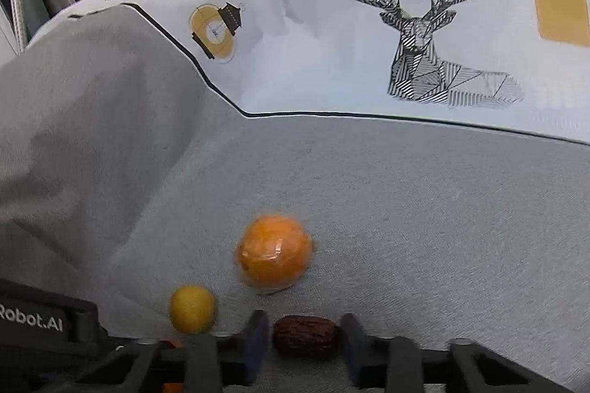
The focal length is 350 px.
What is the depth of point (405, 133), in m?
0.249
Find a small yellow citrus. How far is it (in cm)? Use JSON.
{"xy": [193, 308], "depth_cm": 17.7}
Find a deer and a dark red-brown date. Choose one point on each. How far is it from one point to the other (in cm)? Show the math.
Deer: pixel (423, 28), depth ≈ 28.4 cm
Dark red-brown date: pixel (306, 337), depth ≈ 15.8 cm
Difference in the image plane ≈ 28.1 cm
Depth difference = 28.4 - 15.8 = 12.6 cm
Straight-line distance = sqrt(difference in the image plane^2 + depth difference^2) = sqrt(28.1^2 + 12.6^2) = 30.8 cm
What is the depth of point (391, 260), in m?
0.188
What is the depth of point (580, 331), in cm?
12.9
